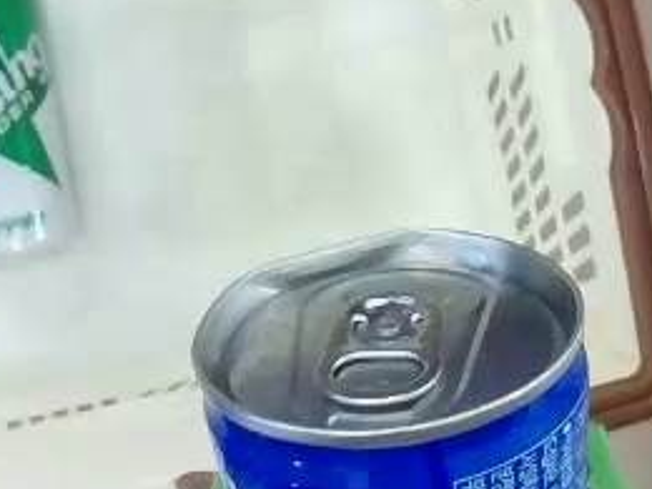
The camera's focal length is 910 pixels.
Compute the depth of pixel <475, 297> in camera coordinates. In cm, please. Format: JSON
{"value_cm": 12.3}
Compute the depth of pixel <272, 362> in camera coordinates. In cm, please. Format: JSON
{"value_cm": 11.7}
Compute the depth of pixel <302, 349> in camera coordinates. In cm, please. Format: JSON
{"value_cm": 11.7}
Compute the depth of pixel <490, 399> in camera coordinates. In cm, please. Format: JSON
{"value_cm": 10.3}
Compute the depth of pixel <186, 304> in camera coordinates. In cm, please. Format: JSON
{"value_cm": 44.2}
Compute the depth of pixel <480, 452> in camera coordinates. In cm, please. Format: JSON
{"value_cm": 10.1}
